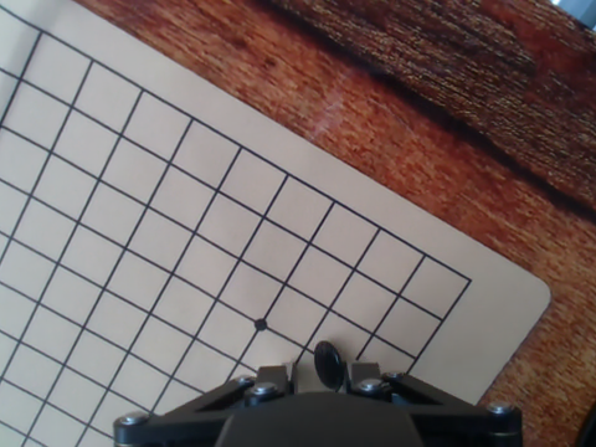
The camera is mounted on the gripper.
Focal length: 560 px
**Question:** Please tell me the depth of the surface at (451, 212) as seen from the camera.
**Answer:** ~24 centimeters

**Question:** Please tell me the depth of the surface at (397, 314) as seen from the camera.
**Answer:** ~26 centimeters

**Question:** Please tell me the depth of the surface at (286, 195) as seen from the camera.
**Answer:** ~25 centimeters

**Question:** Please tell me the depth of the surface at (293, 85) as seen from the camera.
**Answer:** ~24 centimeters

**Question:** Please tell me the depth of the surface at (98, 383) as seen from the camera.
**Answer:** ~28 centimeters

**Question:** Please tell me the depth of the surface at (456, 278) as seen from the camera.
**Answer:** ~25 centimeters

